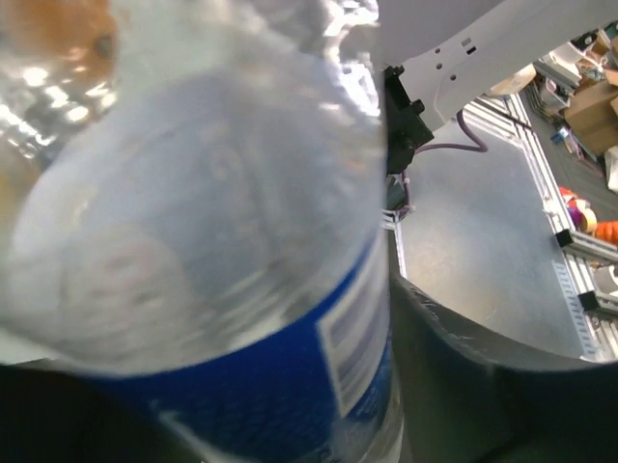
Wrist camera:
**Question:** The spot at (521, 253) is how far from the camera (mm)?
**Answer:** about 618 mm

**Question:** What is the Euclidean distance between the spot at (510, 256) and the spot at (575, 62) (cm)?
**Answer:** about 91.6 cm

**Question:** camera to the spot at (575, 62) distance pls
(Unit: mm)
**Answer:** about 1136 mm

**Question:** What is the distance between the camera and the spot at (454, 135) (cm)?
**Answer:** about 69.2 cm

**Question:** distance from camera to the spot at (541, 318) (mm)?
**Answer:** about 559 mm

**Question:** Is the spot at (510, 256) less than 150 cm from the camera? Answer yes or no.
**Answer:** yes

